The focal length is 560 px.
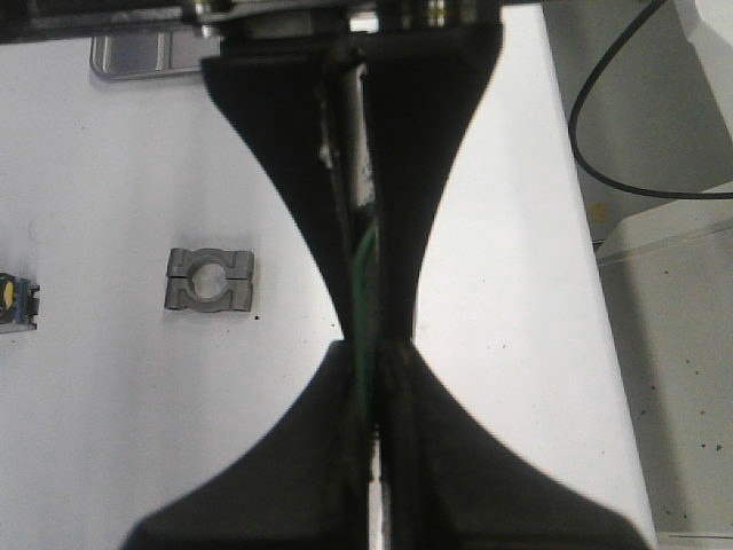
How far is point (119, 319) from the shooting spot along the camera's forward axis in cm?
35.3

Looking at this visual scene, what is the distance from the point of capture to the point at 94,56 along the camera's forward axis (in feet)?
1.321

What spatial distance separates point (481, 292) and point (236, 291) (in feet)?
0.490

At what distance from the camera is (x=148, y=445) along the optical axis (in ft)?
1.083

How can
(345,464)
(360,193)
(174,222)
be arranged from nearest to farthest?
(345,464) → (360,193) → (174,222)

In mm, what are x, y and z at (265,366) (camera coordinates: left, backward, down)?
(62, -339, 70)

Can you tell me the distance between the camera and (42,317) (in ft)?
1.170

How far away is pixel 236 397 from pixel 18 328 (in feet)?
0.465

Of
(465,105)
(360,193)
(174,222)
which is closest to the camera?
(465,105)

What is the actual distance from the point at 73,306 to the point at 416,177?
0.326 metres

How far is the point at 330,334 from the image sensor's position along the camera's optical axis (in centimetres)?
34.2

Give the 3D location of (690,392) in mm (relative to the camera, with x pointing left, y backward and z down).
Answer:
(-371, -652, 164)

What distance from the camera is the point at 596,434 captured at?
31.6 cm

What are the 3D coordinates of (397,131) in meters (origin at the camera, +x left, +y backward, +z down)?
(-0.005, -0.096, -0.020)

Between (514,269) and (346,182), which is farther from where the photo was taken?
(514,269)

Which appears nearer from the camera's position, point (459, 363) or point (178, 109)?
point (459, 363)

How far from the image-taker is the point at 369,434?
9.3 centimetres

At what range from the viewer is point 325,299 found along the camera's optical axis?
0.348 meters

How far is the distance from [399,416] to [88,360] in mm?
319

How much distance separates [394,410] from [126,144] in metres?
0.361

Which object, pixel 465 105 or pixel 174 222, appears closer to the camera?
pixel 465 105

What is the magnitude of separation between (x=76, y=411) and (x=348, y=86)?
1.043 feet

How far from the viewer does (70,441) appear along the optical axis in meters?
0.334
